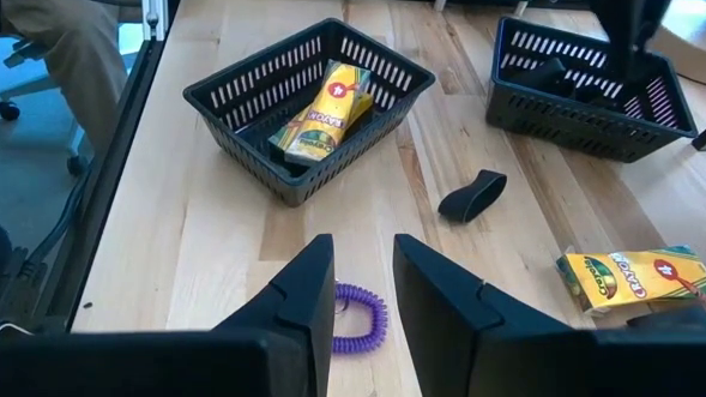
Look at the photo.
**Question:** If the robot turned its wrist camera as little as possible so that the yellow crayon packet at (622, 277) just slipped out of view, would it turn left or right?
(A) left
(B) right
**Answer:** (A)

**Question:** Moving sideways at a steady speed, the yellow crayon packet at (622, 277) would exit the picture slowest by heading which way, right or left?
(A) left
(B) right
**Answer:** (A)

